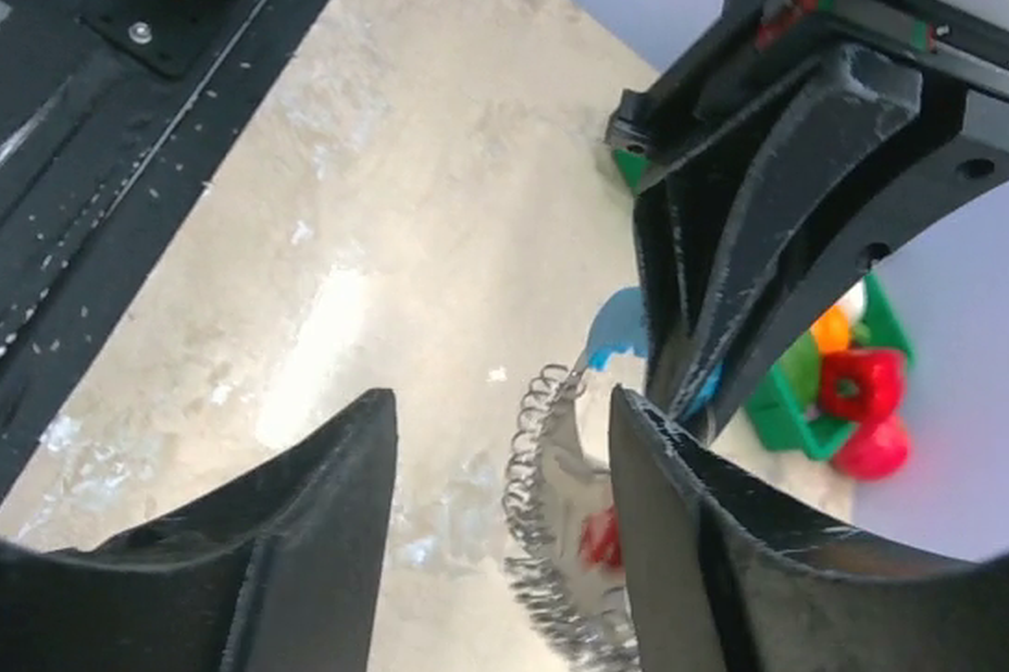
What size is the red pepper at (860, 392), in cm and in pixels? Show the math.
True size ≈ 6.9 cm
Edge pixels: (858, 420), (864, 348)
Size in the image = √((864 - 858)² + (420 - 348)²) = 72 px
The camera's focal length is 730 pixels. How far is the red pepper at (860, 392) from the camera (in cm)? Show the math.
Distance = focal length · true size / size in the image = 730 · 6.9 / 72 = 70.0 cm
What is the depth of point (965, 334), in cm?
77.4
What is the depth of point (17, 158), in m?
0.432
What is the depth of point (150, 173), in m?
0.477
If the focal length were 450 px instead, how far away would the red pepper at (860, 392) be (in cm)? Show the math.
Distance = focal length · true size / size in the image = 450 · 6.9 / 72 = 43.1 cm
